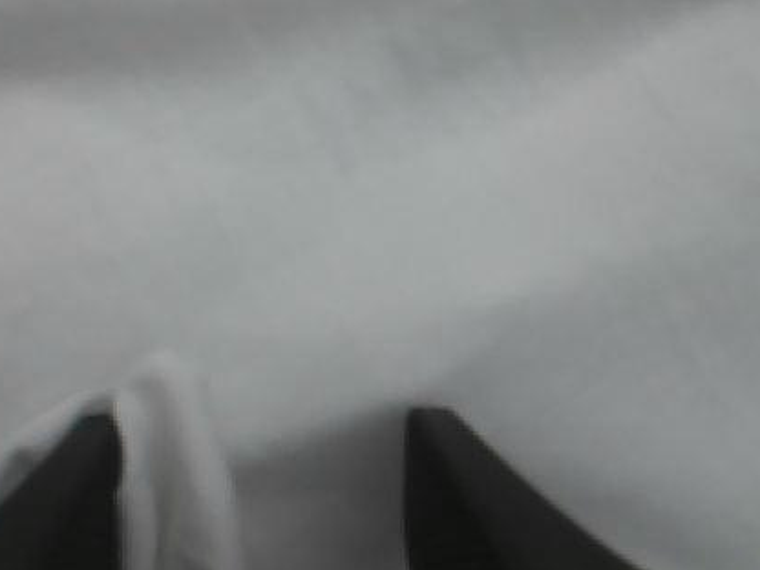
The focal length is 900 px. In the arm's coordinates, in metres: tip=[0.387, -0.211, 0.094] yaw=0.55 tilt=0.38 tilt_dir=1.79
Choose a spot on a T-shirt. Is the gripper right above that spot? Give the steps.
T-shirt: pixel (322, 121)
Spot straight below the gripper: (257, 452)
Offset right in the image ≈ 0.010 m
Offset up in the image ≈ 0.049 m
Image right, in the arm's axes = (cos(yaw), sin(yaw)) = (cos(0.55), sin(0.55)) = (0.853, 0.523)
Image up, in the arm's axes = (-sin(yaw), cos(yaw)) = (-0.523, 0.853)
Move = offset right × image right + offset up × image up = 0.010 × (0.853, 0.523) + 0.049 × (-0.523, 0.853) = (-0.017, 0.047) m
Goal = tip + move = (0.387, -0.211) + (-0.017, 0.047) = (0.370, -0.164) m
Length of the move = √((-0.017)² + 0.047²) = 0.050 m
Lined up (within 0.02 m)? 0.050 ≥ 0.02, so no
